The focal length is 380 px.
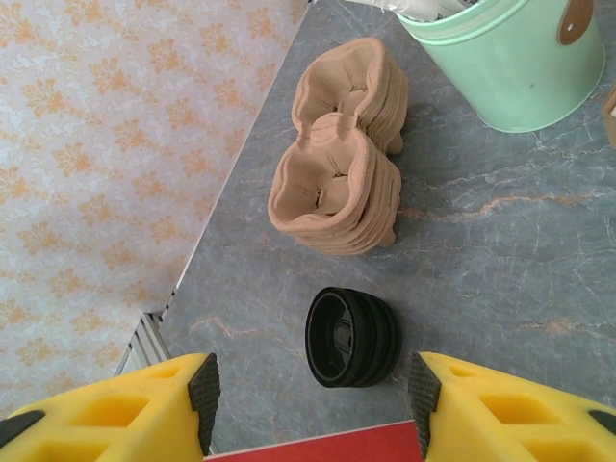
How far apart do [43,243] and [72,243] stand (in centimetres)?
4.1

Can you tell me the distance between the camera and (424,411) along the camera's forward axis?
3.23 inches

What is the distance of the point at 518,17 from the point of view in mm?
228

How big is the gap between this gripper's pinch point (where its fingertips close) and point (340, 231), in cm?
23.2

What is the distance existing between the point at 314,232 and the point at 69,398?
0.265 m

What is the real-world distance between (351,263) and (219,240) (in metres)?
0.291

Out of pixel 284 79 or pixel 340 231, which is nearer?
pixel 340 231

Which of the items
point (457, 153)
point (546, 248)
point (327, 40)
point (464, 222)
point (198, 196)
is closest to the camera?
point (546, 248)

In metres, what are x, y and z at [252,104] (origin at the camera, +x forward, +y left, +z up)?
(0.740, 0.117, 0.243)

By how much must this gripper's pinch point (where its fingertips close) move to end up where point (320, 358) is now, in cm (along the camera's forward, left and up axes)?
(27.5, -0.8, -9.3)

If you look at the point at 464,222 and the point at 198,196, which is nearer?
the point at 464,222

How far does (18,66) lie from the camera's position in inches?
20.32

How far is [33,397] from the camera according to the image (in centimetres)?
69.9

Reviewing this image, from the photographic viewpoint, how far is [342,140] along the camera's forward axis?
0.351 meters

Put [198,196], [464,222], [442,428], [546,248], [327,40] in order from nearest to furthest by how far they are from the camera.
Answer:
[442,428] < [546,248] < [464,222] < [327,40] < [198,196]

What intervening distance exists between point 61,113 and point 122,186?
0.144 metres

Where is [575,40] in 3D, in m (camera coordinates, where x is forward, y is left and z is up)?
(0.257, -0.181, 0.129)

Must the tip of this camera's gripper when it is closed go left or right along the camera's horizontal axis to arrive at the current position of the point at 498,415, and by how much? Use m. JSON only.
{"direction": "right", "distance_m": 0.035}

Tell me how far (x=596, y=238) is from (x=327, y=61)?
299 mm

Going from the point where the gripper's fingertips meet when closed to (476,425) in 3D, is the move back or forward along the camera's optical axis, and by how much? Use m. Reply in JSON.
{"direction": "back", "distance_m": 0.035}

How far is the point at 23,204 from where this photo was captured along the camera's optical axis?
0.578 metres

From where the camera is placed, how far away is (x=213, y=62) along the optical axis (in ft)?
2.187

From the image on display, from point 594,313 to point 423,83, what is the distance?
287mm

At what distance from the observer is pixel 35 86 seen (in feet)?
1.752

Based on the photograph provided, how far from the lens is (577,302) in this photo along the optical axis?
0.274 metres

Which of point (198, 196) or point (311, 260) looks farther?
point (198, 196)

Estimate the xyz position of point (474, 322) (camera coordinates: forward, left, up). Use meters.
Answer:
(0.320, -0.139, -0.081)
